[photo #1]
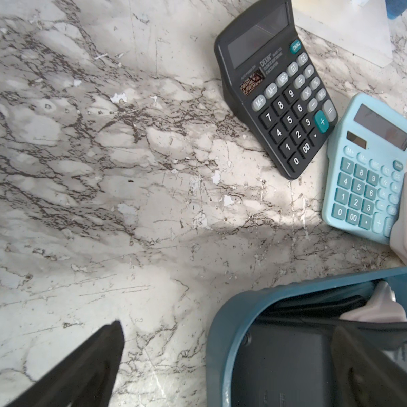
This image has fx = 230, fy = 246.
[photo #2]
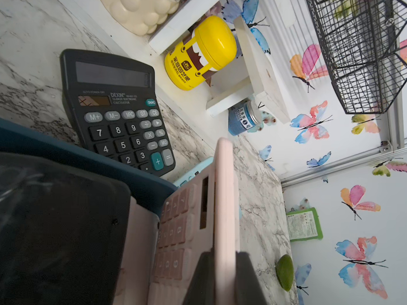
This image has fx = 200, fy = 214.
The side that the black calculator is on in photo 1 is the right.
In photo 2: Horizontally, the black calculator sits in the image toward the left.
